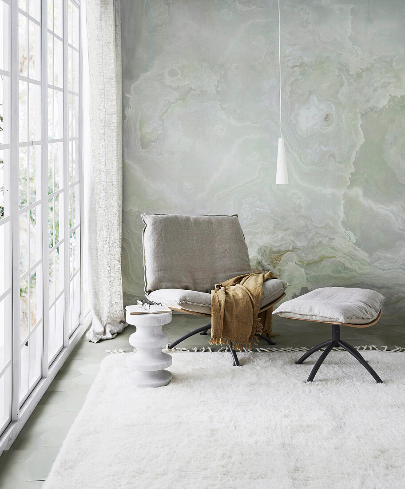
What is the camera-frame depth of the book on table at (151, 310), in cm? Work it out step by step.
Opposite edges: (126, 311), (170, 309)
Real size parallel to the image plane ≈ 25.7 cm
Apparent size = √((170 - 126)² + (311 - 309)²) = 44 px
Focal length ≈ 480 px
Distance from the camera = focal length · real size / apparent size = 480 · 25.7 / 44 = 280.4 cm
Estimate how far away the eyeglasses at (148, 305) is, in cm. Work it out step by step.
Opposite edges: (139, 299), (162, 307)
Real size parallel to the image plane ≈ 14.4 cm
Apparent size = √((162 - 139)² + (307 - 299)²) = 24 px
Distance from the camera = focal length · real size / apparent size = 480 · 14.4 / 24 = 288.0 cm
